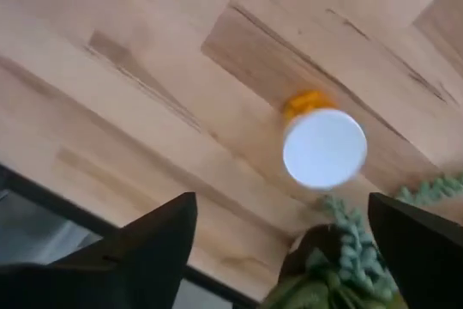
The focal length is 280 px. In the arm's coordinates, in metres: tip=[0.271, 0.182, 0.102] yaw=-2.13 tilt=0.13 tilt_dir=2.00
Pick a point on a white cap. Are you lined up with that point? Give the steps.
White cap: pixel (323, 143)
Where the gripper would land: (287, 151)
Offset right in the picture ≈ 0.019 m
Offset up in the picture ≈ 0.006 m
Picture right, in the arm's axes = (cos(yaw), sin(yaw)) = (cos(-2.13), sin(-2.13)) = (-0.531, -0.848)
Picture up, in the arm's axes = (-sin(yaw), cos(yaw)) = (0.848, -0.531)
Move = offset right × picture right + offset up × picture up = 0.019 × (-0.531, -0.848) + 0.006 × (0.848, -0.531) = (-0.005, -0.019) m
Goal = tip + move = (0.271, 0.182) + (-0.005, -0.019) = (0.266, 0.163) m
Length of the move = √((-0.005)² + (-0.019)²) = 0.01965 m
Lined up (within 0.02 m)? 0.01965 < 0.02, so yes
